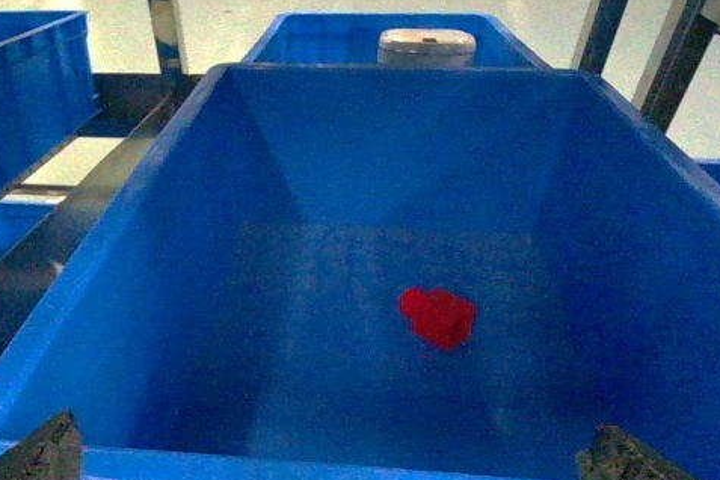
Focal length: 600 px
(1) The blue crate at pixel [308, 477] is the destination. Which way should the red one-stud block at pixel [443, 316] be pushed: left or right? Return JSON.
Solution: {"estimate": "left"}
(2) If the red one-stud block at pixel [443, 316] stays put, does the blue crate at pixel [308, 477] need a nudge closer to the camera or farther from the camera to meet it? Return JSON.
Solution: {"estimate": "farther"}
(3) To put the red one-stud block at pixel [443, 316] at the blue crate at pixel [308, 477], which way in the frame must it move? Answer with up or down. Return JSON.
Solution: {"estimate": "down"}
